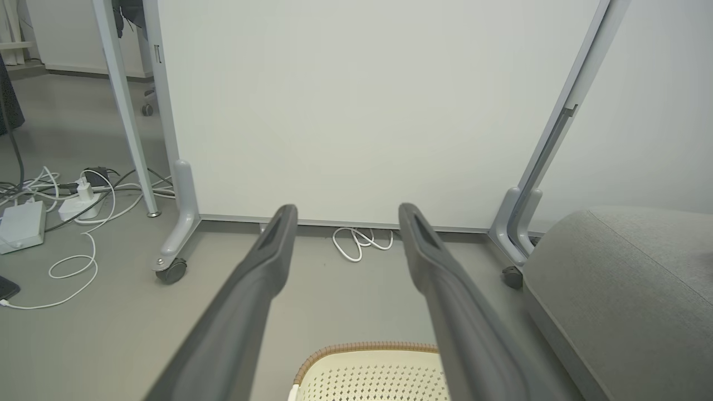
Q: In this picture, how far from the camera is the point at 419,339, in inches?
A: ~24.1 inches.
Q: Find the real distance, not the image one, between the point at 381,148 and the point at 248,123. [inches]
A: ~13.5 inches.
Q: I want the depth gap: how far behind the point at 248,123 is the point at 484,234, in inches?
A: ~13.7 inches.
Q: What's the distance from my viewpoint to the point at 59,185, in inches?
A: ~33.8 inches.
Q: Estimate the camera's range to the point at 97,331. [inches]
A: ~20.9 inches.
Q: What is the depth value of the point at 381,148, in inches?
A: ~28.6 inches.
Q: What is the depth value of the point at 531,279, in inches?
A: ~25.0 inches.
